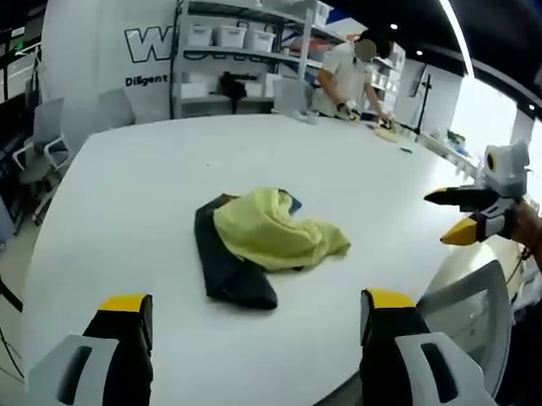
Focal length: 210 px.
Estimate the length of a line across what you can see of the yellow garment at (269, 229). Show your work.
Actual span ≈ 18.7 cm
Edges: (229, 202), (318, 263)
Apparent span = √((318 - 229)² + (263 - 202)²) = 108 px
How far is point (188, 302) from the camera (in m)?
0.259
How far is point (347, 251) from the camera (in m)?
0.371
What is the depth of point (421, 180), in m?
0.733
